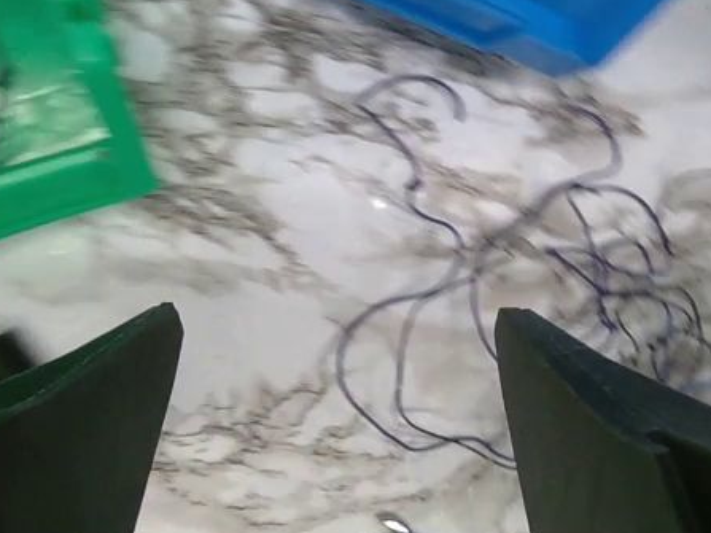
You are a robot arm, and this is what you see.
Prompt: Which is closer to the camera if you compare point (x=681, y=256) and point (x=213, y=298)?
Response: point (x=213, y=298)

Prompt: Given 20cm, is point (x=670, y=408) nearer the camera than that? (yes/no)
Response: yes

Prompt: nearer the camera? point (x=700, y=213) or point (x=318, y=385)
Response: point (x=318, y=385)

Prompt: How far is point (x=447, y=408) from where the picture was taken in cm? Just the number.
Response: 31.9

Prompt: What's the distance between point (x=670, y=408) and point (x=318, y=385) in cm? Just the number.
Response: 22.5

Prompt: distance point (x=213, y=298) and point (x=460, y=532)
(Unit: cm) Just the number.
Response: 18.0

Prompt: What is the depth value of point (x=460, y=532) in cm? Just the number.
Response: 33.0

